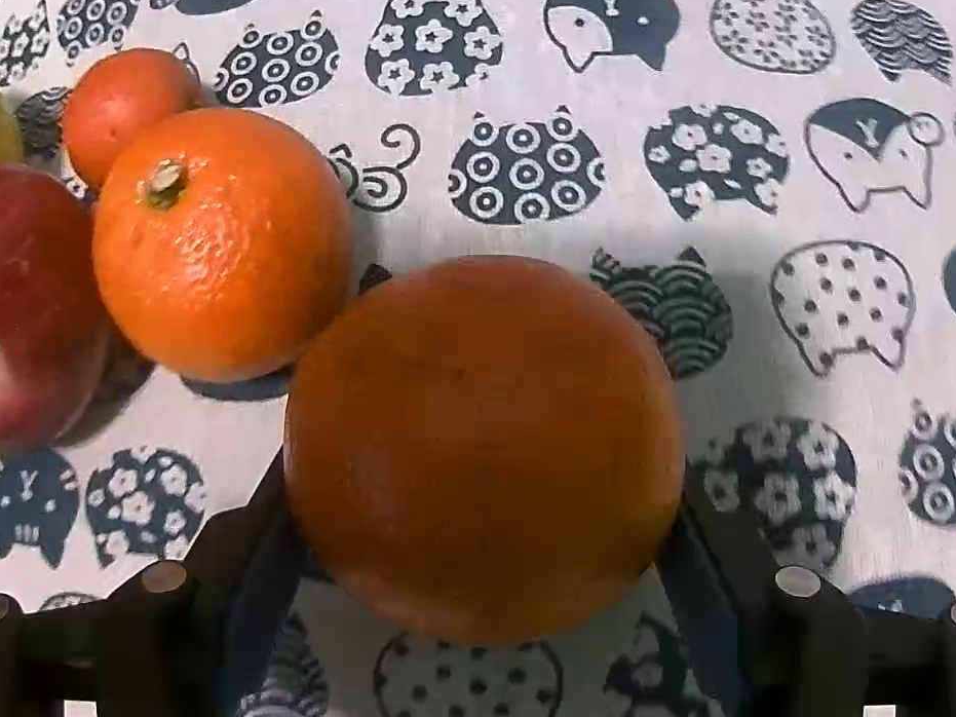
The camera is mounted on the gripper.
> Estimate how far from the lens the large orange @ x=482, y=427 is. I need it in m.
0.082 meters.
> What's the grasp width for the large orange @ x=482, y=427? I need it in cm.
6.0 centimeters.
